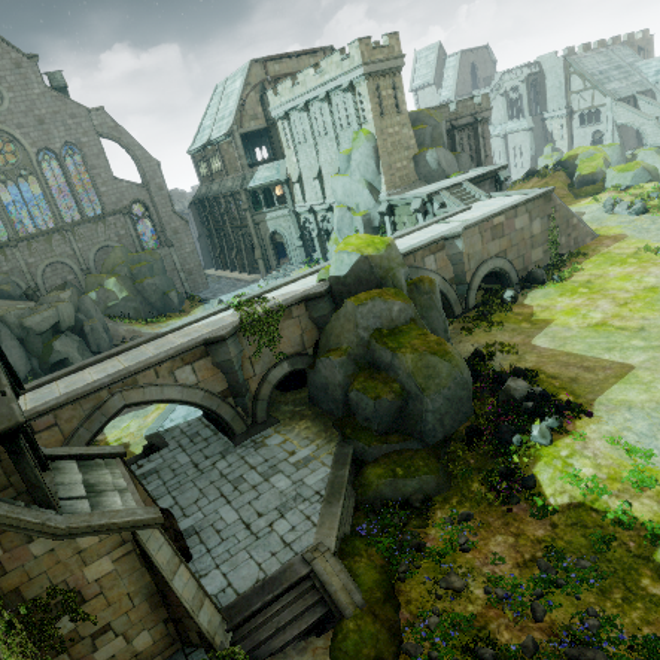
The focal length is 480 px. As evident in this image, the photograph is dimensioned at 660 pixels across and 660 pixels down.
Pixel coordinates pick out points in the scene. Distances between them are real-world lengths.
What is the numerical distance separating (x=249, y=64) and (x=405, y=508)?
4620cm

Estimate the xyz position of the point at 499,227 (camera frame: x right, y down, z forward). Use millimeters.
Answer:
(9873, -6015, 29094)

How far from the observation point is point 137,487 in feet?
48.3

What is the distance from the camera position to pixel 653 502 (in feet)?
45.6

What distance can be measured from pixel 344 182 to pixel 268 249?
1475cm

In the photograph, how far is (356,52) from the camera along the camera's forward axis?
34.5m

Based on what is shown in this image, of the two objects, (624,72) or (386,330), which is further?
(624,72)

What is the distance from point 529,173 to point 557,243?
2521 cm

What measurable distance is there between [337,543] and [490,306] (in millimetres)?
17003

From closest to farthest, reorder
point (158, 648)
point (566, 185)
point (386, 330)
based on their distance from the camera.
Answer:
point (158, 648), point (386, 330), point (566, 185)

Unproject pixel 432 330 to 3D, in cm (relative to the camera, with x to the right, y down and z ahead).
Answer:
(454, 2, 2183)

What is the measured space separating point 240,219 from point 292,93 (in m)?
14.4

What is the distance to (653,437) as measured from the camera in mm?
15787

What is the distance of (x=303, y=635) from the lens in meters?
12.7

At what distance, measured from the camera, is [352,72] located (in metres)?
35.5

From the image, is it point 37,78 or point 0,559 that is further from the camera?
point 37,78

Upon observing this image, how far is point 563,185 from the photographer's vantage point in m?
48.8

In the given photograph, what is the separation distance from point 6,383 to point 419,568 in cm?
1201

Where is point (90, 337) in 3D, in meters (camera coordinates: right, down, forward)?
(-18.96, 0.59, 36.20)

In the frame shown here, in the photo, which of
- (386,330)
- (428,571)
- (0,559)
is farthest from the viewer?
(386,330)

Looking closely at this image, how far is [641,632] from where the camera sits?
37.2 ft

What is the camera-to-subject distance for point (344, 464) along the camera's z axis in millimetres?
17716

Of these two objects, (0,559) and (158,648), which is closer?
(0,559)
